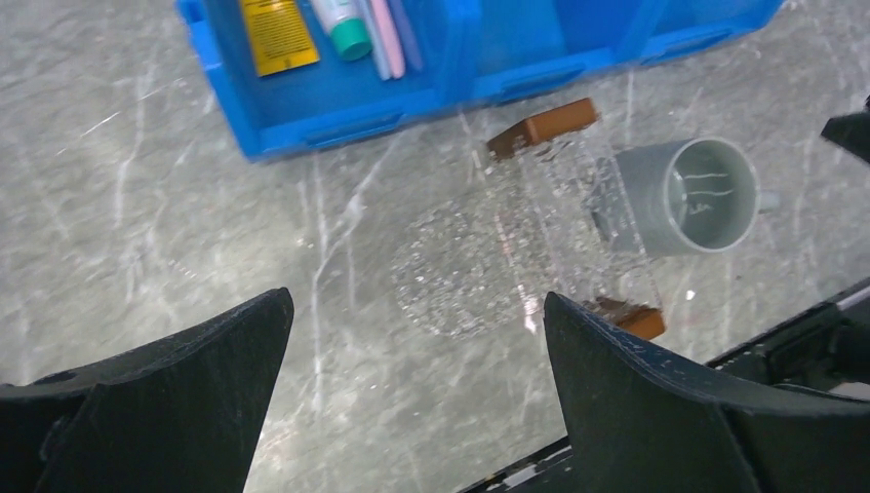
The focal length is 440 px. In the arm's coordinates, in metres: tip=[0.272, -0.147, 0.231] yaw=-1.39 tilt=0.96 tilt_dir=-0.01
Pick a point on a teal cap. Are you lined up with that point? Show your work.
Teal cap: pixel (352, 41)
Spot straight below the gripper: (355, 283)
Offset right in the picture: about -0.011 m
Offset up in the picture: about 0.179 m
Picture right, in the arm's axes = (cos(yaw), sin(yaw)) = (cos(-1.39), sin(-1.39)) = (0.180, -0.984)
Picture up, in the arm's axes = (-sin(yaw), cos(yaw)) = (0.984, 0.180)
Move = offset right * picture right + offset up * picture up = -0.011 * (0.180, -0.984) + 0.179 * (0.984, 0.180) = (0.174, 0.043) m
New position = tip + move = (0.272, -0.147) + (0.174, 0.043) = (0.446, -0.104) m
Length of the move = sqrt(0.174^2 + 0.043^2) = 0.179 m
Lined up (within 0.02 m)? 0.179 >= 0.02, so no
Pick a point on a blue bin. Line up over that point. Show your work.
Blue bin: pixel (506, 48)
Spot straight below the gripper: (355, 283)
Offset right in the picture: about 0.125 m
Offset up in the picture: about 0.207 m
Picture right, in the arm's axes = (cos(yaw), sin(yaw)) = (cos(-1.39), sin(-1.39)) = (0.180, -0.984)
Picture up, in the arm's axes = (-sin(yaw), cos(yaw)) = (0.984, 0.180)
Move = offset right * picture right + offset up * picture up = 0.125 * (0.180, -0.984) + 0.207 * (0.984, 0.180) = (0.226, -0.086) m
New position = tip + move = (0.272, -0.147) + (0.226, -0.086) = (0.498, -0.233) m
Length of the move = sqrt(0.226^2 + (-0.086)^2) = 0.242 m
Lined up to begin with (within 0.02 m)? 0.242 >= 0.02, so no
